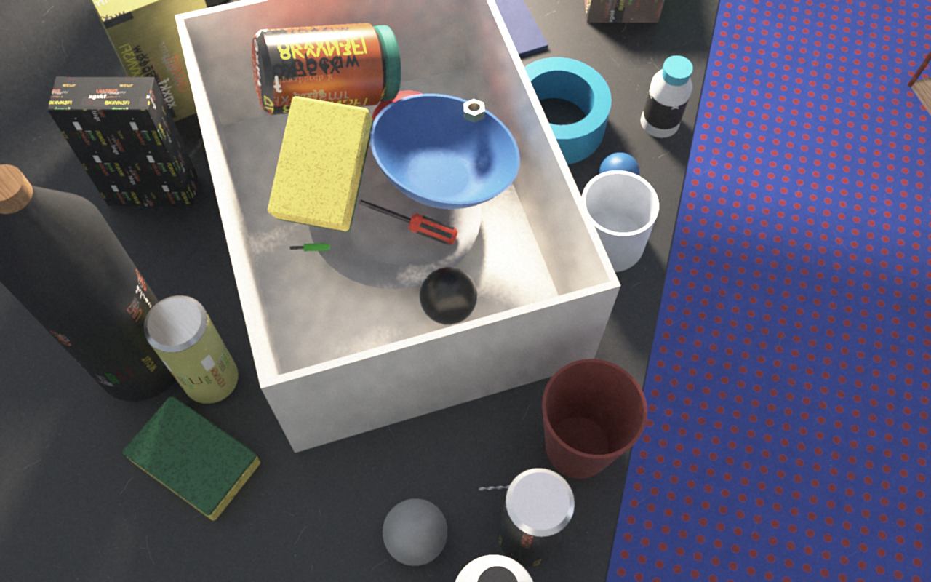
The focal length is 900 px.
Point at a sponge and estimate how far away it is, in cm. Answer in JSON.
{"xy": [321, 164], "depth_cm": 81.4}
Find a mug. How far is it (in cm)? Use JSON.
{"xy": [621, 213], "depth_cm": 97.0}
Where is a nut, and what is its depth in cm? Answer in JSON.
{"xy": [473, 107], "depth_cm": 89.0}
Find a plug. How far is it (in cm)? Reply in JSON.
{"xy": [312, 246], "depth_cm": 91.4}
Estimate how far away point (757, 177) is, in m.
1.984
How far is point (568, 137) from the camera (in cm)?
96.1
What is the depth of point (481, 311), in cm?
91.7
